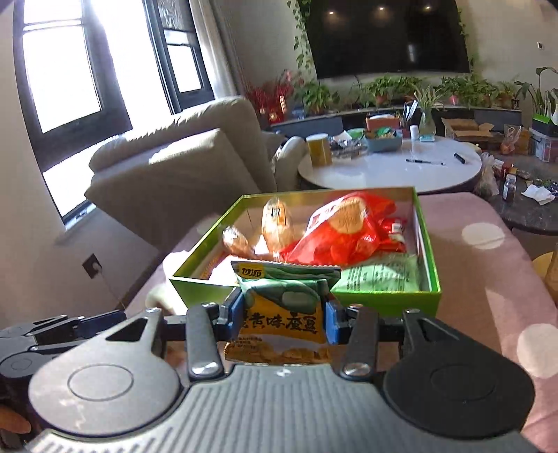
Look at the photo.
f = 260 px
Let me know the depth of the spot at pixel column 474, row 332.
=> The camera is 188mm from the spot at pixel column 474, row 332.
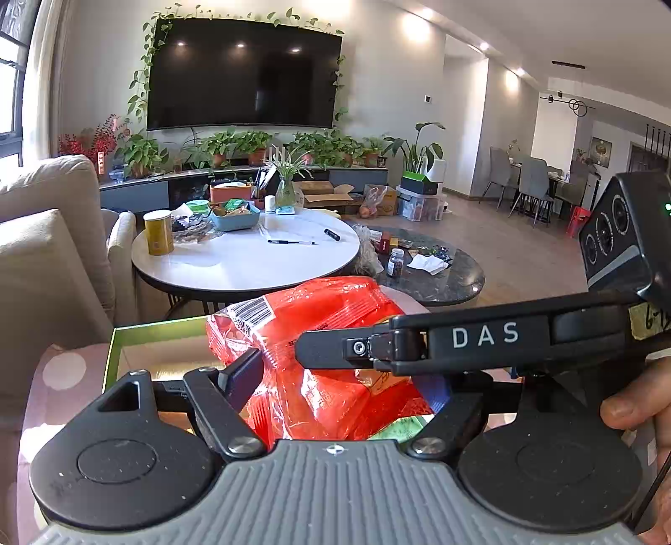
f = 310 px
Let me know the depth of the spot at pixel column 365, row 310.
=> The camera is 162mm from the spot at pixel column 365, row 310.
